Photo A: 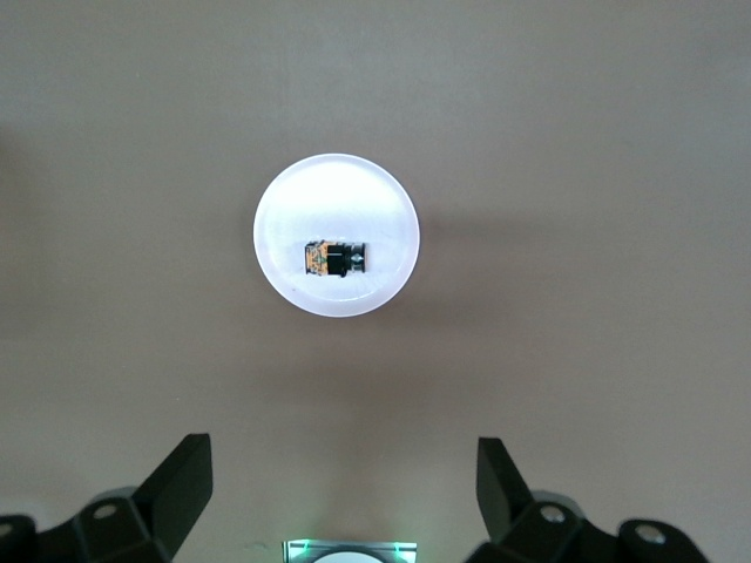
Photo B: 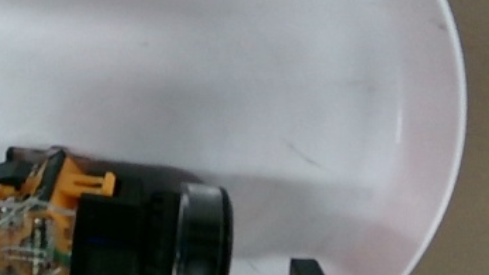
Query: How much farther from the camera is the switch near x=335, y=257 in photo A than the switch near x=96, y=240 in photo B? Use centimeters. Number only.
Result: 36.3
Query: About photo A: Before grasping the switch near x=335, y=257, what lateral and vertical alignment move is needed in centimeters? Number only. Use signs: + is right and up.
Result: -3.4, 4.8
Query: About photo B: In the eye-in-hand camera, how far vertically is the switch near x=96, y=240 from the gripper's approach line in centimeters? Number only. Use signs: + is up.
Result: 1.9
